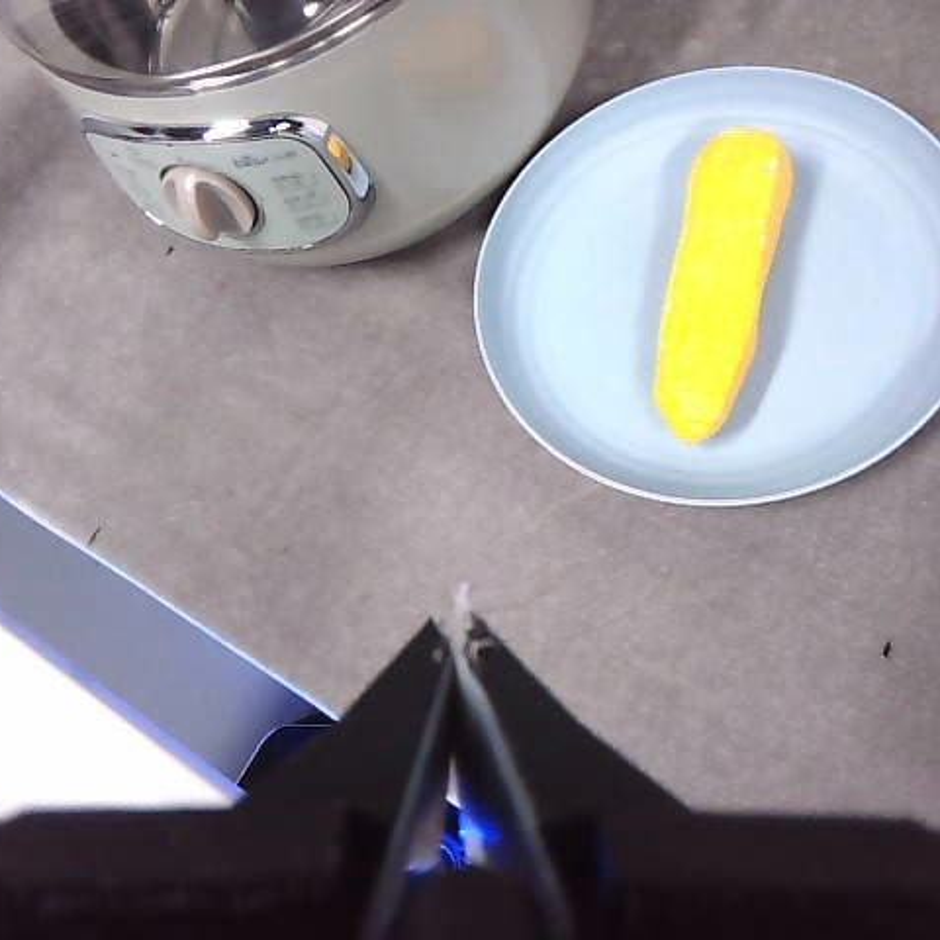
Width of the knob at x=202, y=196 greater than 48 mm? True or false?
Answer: false
